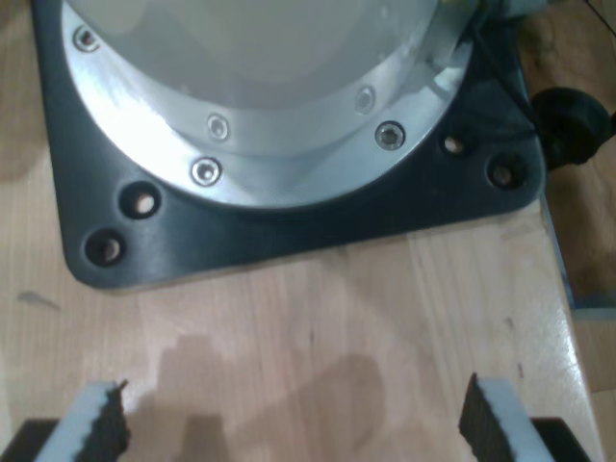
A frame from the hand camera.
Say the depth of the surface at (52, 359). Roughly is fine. 176 millimetres
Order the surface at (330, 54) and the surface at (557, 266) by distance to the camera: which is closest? the surface at (330, 54)
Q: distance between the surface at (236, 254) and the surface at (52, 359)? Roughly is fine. 63 millimetres
